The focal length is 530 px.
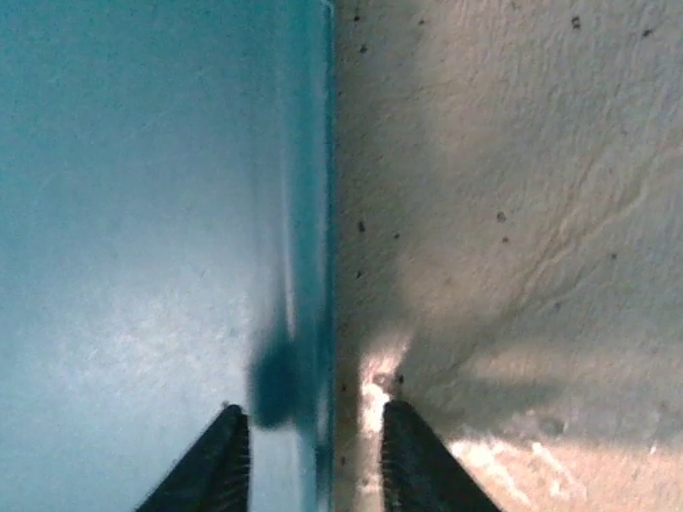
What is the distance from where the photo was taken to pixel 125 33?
0.261 feet

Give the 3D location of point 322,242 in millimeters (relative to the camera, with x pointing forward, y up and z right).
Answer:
(84, 2, -3)

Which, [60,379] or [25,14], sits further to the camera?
[60,379]

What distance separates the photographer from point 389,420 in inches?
3.52

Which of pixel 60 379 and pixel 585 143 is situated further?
pixel 60 379

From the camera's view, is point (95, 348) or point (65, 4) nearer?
point (65, 4)

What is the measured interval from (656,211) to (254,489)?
8.8cm

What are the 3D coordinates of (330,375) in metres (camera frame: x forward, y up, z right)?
(0.094, -0.021, -0.002)

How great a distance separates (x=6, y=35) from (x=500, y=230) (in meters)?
0.086

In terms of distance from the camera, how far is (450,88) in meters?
0.073

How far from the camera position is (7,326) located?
0.354 feet

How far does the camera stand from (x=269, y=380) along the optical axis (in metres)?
0.097

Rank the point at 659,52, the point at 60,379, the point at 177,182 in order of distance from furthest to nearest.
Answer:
the point at 60,379 > the point at 177,182 > the point at 659,52

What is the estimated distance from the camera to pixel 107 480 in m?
0.119

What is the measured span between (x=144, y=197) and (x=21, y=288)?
0.038 m

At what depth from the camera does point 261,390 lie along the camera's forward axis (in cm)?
9.8

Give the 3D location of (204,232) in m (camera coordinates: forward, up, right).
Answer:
(0.089, 0.004, -0.023)

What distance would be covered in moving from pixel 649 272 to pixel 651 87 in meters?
0.025

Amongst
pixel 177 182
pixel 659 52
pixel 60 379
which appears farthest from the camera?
pixel 60 379

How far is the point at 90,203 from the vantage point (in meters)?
0.092

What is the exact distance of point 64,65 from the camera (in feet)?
0.274

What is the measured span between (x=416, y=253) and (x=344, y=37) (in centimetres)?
3.3
